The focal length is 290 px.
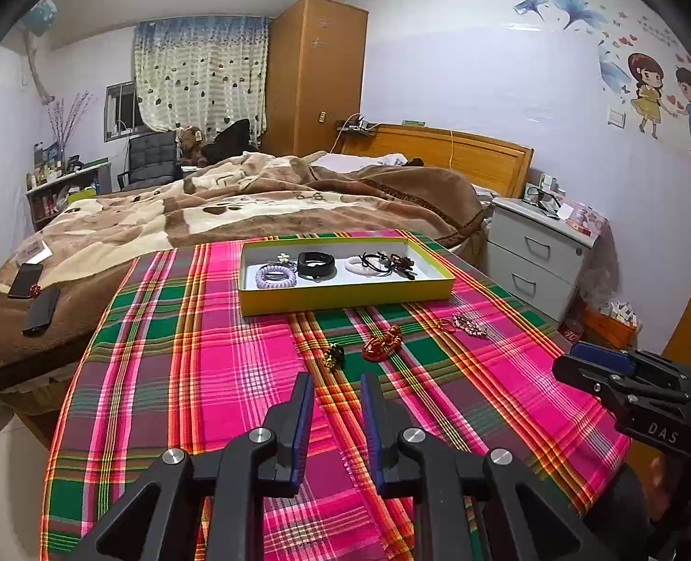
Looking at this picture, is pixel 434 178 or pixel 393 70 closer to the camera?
pixel 434 178

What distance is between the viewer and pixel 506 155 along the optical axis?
45.62 inches

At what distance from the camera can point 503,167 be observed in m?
1.180

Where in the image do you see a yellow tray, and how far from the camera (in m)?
(343, 300), 0.340 m

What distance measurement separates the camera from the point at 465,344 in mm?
303

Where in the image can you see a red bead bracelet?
(382, 344)

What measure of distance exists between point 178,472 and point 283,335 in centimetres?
23.9

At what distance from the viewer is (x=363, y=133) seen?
6.243 feet

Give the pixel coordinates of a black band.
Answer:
(315, 263)

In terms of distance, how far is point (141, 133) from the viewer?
1827 millimetres

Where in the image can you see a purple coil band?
(275,276)

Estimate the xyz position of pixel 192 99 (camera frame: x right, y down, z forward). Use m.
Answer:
(-1.343, -1.665, 1.941)

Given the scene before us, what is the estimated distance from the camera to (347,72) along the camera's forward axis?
6.136 ft

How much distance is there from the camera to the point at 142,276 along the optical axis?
1.207ft

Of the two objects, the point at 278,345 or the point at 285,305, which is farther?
the point at 285,305

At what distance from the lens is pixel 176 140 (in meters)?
1.979

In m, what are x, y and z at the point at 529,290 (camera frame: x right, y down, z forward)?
(0.655, 0.022, 0.876)

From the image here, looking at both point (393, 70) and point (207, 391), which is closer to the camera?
point (207, 391)

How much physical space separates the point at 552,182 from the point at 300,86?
176.0cm

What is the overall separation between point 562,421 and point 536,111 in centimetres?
147.3

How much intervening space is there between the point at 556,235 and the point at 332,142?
181.6cm

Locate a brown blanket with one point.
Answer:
(249, 198)
